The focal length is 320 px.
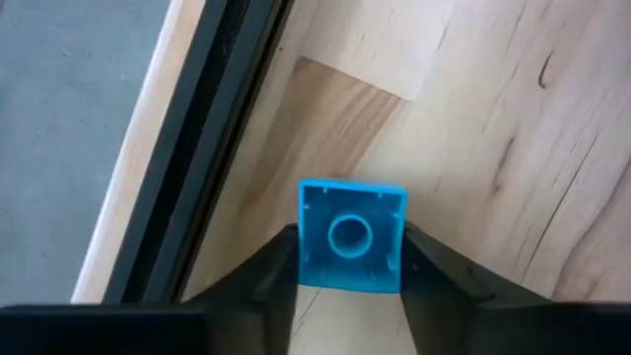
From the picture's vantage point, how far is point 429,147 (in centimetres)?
11.0

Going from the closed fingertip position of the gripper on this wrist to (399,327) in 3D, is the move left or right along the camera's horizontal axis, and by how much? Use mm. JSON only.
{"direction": "right", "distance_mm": 20}

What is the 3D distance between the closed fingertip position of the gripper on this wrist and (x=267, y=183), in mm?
34

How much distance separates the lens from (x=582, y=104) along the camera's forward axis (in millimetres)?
105

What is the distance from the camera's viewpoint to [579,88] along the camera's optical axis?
10.5 centimetres

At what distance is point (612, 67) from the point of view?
0.340 feet

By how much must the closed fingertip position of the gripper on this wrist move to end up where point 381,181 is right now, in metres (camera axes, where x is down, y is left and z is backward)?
(-0.019, -0.012, -0.003)

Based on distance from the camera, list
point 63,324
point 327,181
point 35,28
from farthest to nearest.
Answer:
point 35,28 > point 327,181 > point 63,324

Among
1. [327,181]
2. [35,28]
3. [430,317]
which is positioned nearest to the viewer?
[430,317]

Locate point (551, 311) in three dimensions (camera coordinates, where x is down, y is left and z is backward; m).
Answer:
(0.017, -0.031, -0.042)

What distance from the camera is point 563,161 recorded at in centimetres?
10.8

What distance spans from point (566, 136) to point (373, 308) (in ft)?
0.294

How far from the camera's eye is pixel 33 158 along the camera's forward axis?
0.126 m

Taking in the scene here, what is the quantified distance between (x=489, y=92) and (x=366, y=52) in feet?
0.143

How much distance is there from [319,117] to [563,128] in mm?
82

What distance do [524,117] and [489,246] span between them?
4.6 cm

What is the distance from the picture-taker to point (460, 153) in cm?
11.0

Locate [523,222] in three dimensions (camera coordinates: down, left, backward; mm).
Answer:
(15, -72, -111)

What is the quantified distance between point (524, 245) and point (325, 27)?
103 mm

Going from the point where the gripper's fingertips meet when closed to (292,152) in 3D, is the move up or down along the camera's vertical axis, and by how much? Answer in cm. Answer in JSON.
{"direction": "up", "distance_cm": 2.9}

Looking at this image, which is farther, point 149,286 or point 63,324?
point 149,286

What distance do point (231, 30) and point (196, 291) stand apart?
0.094 meters

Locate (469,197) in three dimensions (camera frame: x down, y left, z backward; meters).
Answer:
(0.006, -0.053, -0.111)

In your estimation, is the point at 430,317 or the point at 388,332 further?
the point at 388,332

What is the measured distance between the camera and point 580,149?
107 millimetres

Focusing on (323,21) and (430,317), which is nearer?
(430,317)

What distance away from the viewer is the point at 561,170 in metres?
0.108
